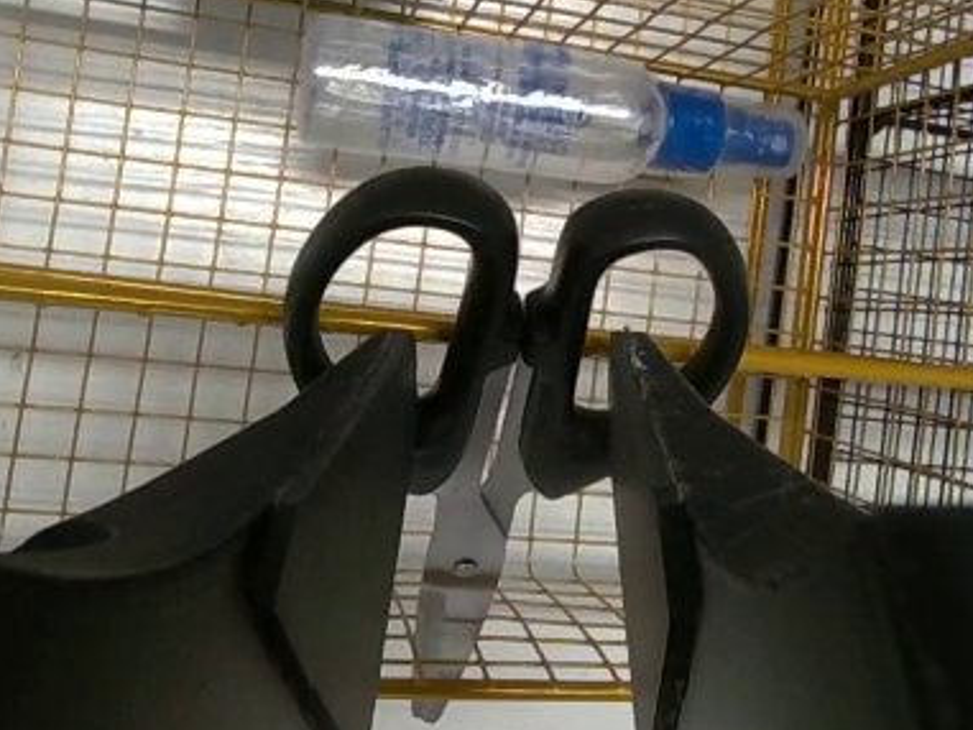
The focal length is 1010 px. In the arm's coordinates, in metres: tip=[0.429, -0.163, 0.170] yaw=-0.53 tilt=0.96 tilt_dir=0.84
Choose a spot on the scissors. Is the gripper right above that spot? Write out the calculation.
Scissors: pixel (512, 358)
Where the gripper would land: (508, 351)
Offset right in the image: about 0.001 m
Offset up in the image: about -0.002 m
Image right, in the arm's axes = (cos(yaw), sin(yaw)) = (cos(-0.53), sin(-0.53)) = (0.863, -0.506)
Image up, in the arm's axes = (-sin(yaw), cos(yaw)) = (0.506, 0.863)
Move = offset right * image right + offset up * image up = 0.001 * (0.863, -0.506) + (-0.002) * (0.506, 0.863) = (0.000, -0.002) m
Goal = tip + move = (0.429, -0.163) + (0.000, -0.002) = (0.429, -0.165) m
Length of the move = sqrt(0.000^2 + (-0.002)^2) = 0.002 m
Lined up (within 0.02 m)? 0.002 < 0.02, so yes
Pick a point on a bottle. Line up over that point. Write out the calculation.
Bottle: pixel (486, 100)
Where the gripper would land: (508, 351)
Offset right in the image: about 0.018 m, after correcting for the viewing angle (in raw pixels, the point is left of the landing spot)
Offset up in the image: about 0.057 m
Image right, in the arm's axes = (cos(yaw), sin(yaw)) = (cos(-0.53), sin(-0.53)) = (0.863, -0.506)
Image up, in the arm's axes = (-sin(yaw), cos(yaw)) = (0.506, 0.863)
Move = offset right * image right + offset up * image up = 0.018 * (0.863, -0.506) + 0.057 * (0.506, 0.863) = (0.044, 0.040) m
Goal = tip + move = (0.429, -0.163) + (0.044, 0.040) = (0.473, -0.123) m
Length of the move = sqrt(0.044^2 + 0.040^2) = 0.059 m
Lined up to begin with (within 0.02 m)? 0.059 >= 0.02, so no
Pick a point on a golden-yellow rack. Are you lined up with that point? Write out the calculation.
Golden-yellow rack: pixel (57, 284)
Where the gripper would land: (508, 351)
Offset right in the image: about -0.065 m
Offset up in the image: about 0.010 m
Image right, in the arm's axes = (cos(yaw), sin(yaw)) = (cos(-0.53), sin(-0.53)) = (0.863, -0.506)
Image up, in the arm's axes = (-sin(yaw), cos(yaw)) = (0.506, 0.863)
Move = offset right * image right + offset up * image up = -0.065 * (0.863, -0.506) + 0.010 * (0.506, 0.863) = (-0.051, 0.042) m
Goal = tip + move = (0.429, -0.163) + (-0.051, 0.042) = (0.378, -0.121) m
Length of the move = sqrt((-0.051)^2 + 0.042^2) = 0.066 m
Lined up (within 0.02 m)? 0.066 >= 0.02, so no
